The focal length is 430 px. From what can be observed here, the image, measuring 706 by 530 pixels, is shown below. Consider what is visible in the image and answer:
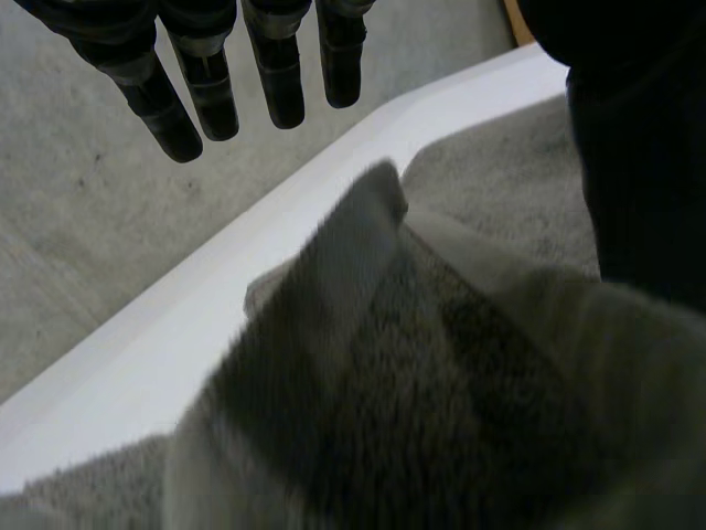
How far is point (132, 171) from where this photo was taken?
22.30 inches

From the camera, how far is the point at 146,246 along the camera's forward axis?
0.578 meters

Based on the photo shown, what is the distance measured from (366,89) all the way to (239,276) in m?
0.567

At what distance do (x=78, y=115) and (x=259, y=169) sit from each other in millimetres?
249

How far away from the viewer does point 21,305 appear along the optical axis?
0.491 meters

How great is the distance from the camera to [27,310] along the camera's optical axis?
0.494 metres

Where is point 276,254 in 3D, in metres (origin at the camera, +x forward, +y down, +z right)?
(0.407, -0.013, -0.073)

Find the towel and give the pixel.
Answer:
(441, 387)

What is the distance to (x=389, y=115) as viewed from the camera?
722 mm

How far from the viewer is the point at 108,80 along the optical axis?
545mm

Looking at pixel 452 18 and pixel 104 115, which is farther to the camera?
pixel 452 18

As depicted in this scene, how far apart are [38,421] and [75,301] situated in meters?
0.189

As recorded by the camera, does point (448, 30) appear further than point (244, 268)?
Yes

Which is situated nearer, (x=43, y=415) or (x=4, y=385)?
(x=43, y=415)

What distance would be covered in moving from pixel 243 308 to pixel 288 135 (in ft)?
1.503

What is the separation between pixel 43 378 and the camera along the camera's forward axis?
18.85 inches

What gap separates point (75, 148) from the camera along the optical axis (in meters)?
0.524

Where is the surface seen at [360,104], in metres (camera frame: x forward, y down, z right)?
(0.824, -0.313, 0.012)
